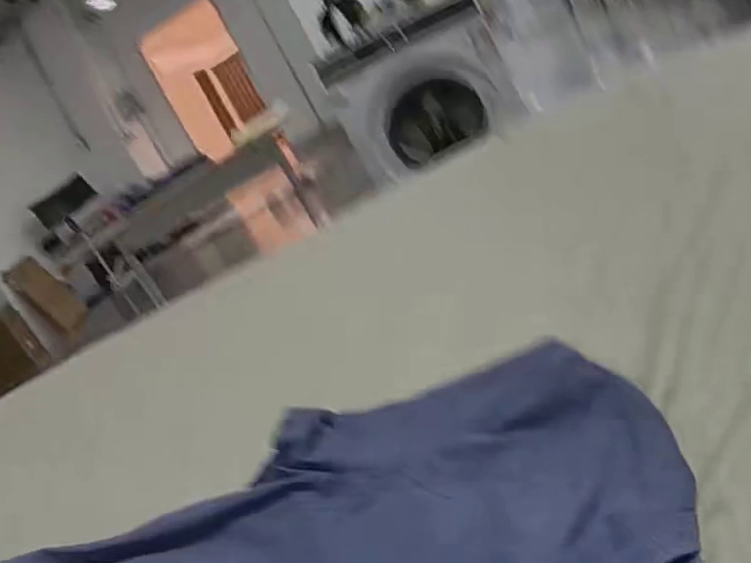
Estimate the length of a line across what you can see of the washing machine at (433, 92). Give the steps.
Actual size: about 58.4 cm
Edge pixels: (348, 135), (501, 59)
Apparent size = sqrt((501 - 348)^2 + (135 - 59)^2) = 171 px
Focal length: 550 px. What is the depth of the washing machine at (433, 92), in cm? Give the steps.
Distance = focal length * actual size / apparent size = 550 * 58.4 / 171 = 187.8 cm
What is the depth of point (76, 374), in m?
0.928
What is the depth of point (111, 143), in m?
5.594
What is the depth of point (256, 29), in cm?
588.4
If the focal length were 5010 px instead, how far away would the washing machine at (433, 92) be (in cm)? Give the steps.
Distance = focal length * actual size / apparent size = 5010 * 58.4 / 171 = 1711.0 cm
